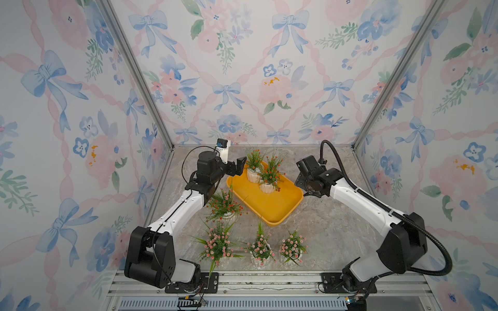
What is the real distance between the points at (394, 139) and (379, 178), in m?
0.229
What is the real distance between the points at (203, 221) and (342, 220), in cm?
64.8
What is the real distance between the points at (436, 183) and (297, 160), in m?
0.613
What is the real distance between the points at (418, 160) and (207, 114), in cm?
102.3
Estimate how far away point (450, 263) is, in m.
0.390
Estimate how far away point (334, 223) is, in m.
0.917
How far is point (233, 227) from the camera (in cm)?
90.4
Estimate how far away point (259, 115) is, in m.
1.098
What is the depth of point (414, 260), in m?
0.461
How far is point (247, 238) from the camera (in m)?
0.868
